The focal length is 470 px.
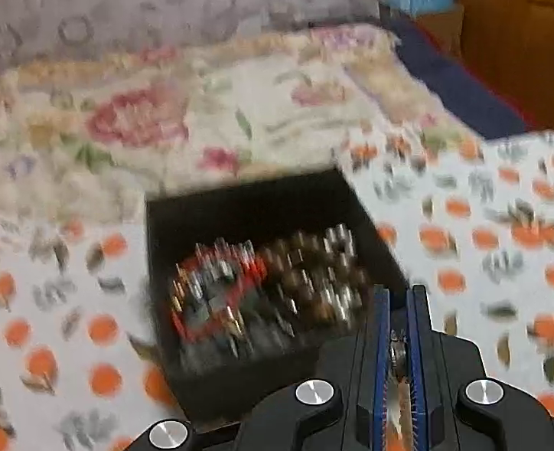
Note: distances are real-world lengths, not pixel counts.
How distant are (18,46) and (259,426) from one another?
2151mm

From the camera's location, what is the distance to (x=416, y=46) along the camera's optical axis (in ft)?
4.183

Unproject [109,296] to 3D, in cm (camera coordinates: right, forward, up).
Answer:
(-11.6, 30.4, -4.9)

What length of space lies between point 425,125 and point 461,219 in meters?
0.649

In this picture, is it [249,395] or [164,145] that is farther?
[164,145]

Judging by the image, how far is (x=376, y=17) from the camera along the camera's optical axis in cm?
204.3

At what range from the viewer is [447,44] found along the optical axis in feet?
5.800

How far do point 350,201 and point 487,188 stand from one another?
15.5 cm

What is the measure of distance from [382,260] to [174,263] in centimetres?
13.6

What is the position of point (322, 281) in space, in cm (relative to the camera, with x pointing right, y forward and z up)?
(2.6, 27.8, -3.3)

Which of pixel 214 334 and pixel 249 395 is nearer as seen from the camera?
pixel 249 395

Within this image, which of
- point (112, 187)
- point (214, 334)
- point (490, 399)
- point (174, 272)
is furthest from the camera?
point (112, 187)

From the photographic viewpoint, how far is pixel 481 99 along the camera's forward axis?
104.8cm

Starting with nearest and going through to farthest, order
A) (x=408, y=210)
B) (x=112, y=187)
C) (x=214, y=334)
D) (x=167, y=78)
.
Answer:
1. (x=214, y=334)
2. (x=408, y=210)
3. (x=112, y=187)
4. (x=167, y=78)

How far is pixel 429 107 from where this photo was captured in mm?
1005

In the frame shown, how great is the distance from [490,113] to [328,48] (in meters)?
0.531

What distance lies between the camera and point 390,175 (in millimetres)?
387

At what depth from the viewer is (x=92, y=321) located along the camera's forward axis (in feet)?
0.948

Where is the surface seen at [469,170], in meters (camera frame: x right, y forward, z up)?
(0.169, 0.390, 0.048)

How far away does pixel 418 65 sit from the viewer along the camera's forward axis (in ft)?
3.923

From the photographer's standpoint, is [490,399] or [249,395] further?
[249,395]

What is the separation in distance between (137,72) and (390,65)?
0.703 m

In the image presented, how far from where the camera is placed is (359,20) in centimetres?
205.3
